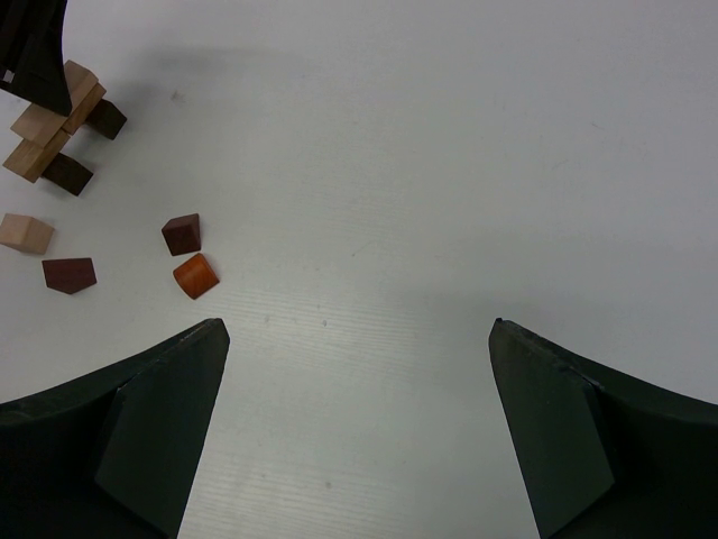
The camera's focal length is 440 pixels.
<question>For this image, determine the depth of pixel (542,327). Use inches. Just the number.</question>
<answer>14.5</answer>
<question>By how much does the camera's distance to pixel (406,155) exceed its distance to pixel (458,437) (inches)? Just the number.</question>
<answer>3.2</answer>
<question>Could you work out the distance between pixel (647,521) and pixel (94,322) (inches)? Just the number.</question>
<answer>17.7</answer>
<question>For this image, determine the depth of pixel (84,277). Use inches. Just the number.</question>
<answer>16.4</answer>
